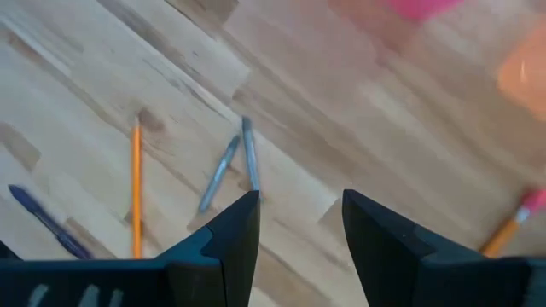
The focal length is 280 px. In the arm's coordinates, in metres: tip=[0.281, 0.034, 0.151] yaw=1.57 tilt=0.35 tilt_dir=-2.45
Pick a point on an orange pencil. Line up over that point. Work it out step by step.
Orange pencil: pixel (137, 188)
Going straight down, the gripper lands at: (326, 158)
Error right in the image ≈ -0.203 m
Error up in the image ≈ -0.036 m
Image right, in the arm's axes = (cos(yaw), sin(yaw)) = (cos(1.57), sin(1.57)) = (0.001, 1.000)
Image up, in the arm's axes = (-sin(yaw), cos(yaw)) = (-1.000, 0.001)
Move = error right × image right + error up × image up = -0.203 × (0.001, 1.000) + (-0.036) × (-1.000, 0.001) = (0.036, -0.203) m
Target = tip + move = (0.281, 0.034) + (0.036, -0.203) = (0.317, -0.169) m
Length of the move = √(0.036² + (-0.203)²) = 0.206 m
Lined up to begin with (within 0.02 m)? 0.206 ≥ 0.02, so no
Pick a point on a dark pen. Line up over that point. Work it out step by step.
Dark pen: pixel (47, 223)
Going straight down, the gripper lands at: (326, 158)
Error right in the image ≈ -0.329 m
Error up in the image ≈ -0.085 m
Image right, in the arm's axes = (cos(yaw), sin(yaw)) = (cos(1.57), sin(1.57)) = (0.001, 1.000)
Image up, in the arm's axes = (-sin(yaw), cos(yaw)) = (-1.000, 0.001)
Move = error right × image right + error up × image up = -0.329 × (0.001, 1.000) + (-0.085) × (-1.000, 0.001) = (0.085, -0.329) m
Target = tip + move = (0.281, 0.034) + (0.085, -0.329) = (0.366, -0.295) m
Length of the move = √(0.085² + (-0.329)²) = 0.340 m
Lined up to begin with (within 0.02 m)? 0.340 ≥ 0.02, so no
